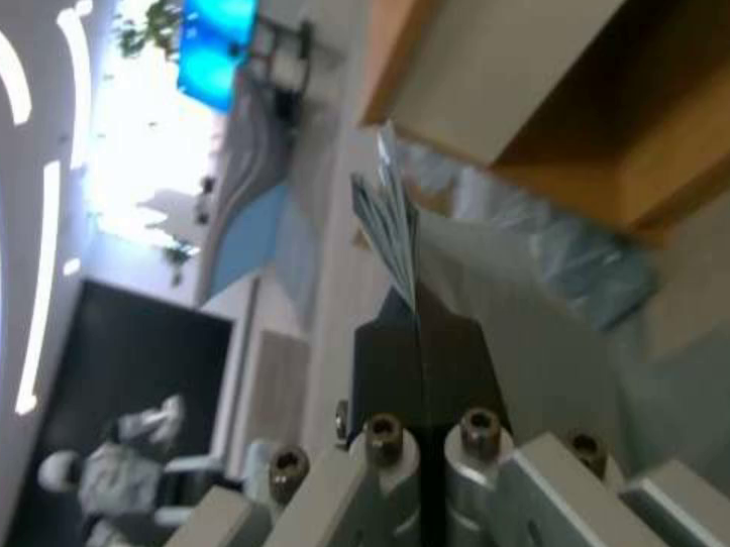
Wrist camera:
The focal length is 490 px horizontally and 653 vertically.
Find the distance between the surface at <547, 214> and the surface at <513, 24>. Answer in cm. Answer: 29.3 cm.
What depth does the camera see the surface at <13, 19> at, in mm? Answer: 3954 mm.
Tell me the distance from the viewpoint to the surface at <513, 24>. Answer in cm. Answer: 45.3 cm.
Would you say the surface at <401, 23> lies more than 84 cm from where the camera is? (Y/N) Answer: N.
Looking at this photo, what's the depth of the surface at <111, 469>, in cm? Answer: 246.6 cm.
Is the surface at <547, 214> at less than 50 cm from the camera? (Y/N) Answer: N.
